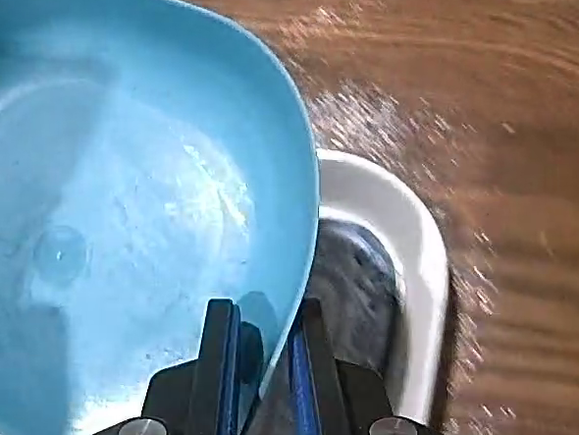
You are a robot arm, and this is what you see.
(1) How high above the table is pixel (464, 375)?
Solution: roughly 0 millimetres
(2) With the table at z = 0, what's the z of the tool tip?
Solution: roughly 65 millimetres
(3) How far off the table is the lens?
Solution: roughly 193 millimetres
